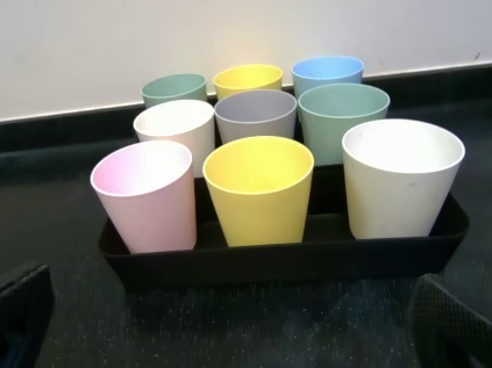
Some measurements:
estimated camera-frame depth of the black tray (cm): 26.2
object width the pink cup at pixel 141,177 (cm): 6.6
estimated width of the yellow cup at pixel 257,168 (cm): 6.5
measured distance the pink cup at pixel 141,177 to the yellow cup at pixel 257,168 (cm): 9.1
